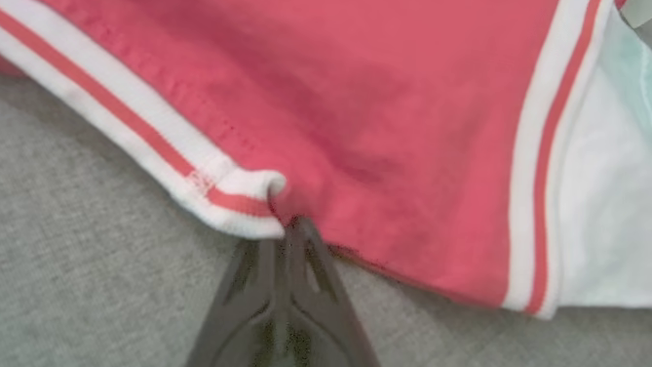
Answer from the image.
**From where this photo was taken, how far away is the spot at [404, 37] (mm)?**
Its depth is about 127 millimeters.

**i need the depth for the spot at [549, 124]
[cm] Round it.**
I'd say 13 centimeters.

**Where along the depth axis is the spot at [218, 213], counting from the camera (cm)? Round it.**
Looks like 9 centimeters.

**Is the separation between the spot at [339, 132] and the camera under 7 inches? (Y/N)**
Y.

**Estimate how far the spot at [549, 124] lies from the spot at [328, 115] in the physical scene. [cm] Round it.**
Best guess: 6 centimeters.

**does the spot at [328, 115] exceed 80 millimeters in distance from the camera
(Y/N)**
Y.

